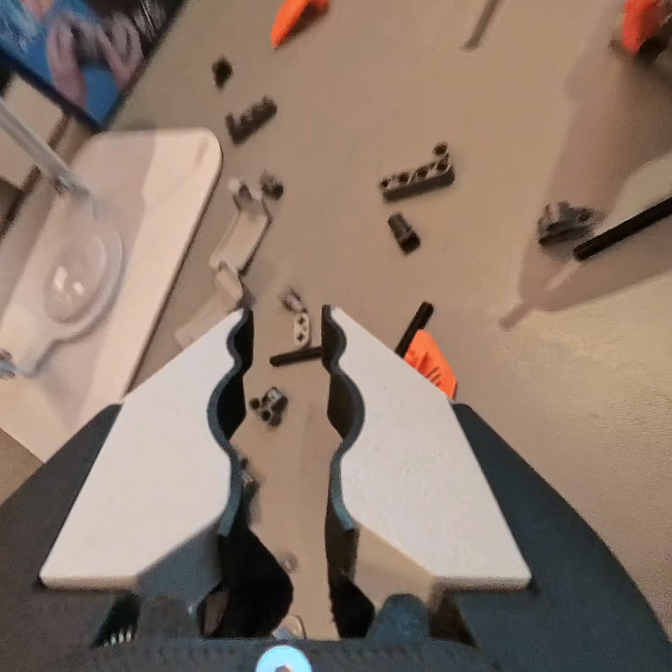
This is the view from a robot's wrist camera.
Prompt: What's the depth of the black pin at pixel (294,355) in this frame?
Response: 202 mm from the camera.

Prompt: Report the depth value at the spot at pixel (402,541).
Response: Its depth is about 67 mm.

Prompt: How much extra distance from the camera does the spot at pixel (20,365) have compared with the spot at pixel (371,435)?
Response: About 198 mm further away.

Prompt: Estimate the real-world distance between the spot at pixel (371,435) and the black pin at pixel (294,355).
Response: Best guess: 119 mm.

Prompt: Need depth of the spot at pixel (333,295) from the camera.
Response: 209 mm.

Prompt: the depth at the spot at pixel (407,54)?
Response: Looks like 236 mm.

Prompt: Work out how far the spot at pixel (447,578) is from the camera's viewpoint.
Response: It's roughly 63 mm from the lens.

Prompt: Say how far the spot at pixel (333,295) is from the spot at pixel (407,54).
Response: Looks like 126 mm.

